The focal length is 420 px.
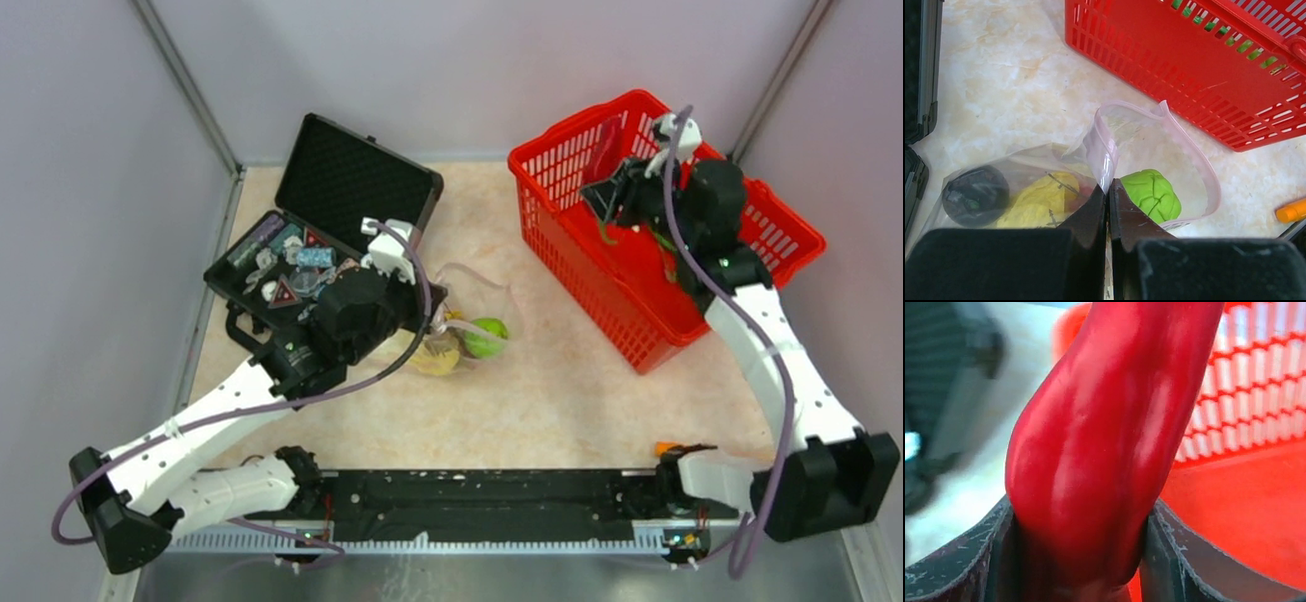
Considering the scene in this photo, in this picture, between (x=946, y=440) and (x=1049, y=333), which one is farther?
(x=1049, y=333)

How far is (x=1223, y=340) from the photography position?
0.336 meters

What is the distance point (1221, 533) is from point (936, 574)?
1.317ft

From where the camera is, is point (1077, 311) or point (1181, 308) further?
point (1077, 311)

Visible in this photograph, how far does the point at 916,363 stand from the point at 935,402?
0.096 metres

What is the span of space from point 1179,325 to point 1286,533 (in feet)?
1.249

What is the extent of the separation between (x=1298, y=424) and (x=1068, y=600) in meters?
0.391

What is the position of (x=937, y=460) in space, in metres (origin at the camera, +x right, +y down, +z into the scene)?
(-0.203, 0.010, 0.497)

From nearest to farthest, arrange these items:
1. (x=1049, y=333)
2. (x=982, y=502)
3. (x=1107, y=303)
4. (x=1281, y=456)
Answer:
1. (x=1107, y=303)
2. (x=1281, y=456)
3. (x=982, y=502)
4. (x=1049, y=333)

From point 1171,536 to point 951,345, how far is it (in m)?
0.476

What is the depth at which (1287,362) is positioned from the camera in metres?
0.362

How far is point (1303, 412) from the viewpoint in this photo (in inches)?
16.56

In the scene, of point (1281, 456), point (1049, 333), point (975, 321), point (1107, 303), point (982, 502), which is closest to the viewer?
point (1107, 303)

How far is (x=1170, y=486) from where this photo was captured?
0.477 metres

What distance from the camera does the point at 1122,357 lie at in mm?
95

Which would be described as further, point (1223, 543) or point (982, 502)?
point (982, 502)

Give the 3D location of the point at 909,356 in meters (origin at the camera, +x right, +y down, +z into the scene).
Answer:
(-0.290, -0.141, 0.603)

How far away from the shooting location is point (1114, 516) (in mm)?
110

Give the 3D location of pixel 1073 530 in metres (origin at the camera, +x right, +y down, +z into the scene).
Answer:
(-0.008, 0.020, 0.105)

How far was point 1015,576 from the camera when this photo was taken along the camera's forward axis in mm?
76

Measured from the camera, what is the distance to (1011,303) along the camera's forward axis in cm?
71.3

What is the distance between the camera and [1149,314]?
95 mm

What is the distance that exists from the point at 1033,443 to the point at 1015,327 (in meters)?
0.627
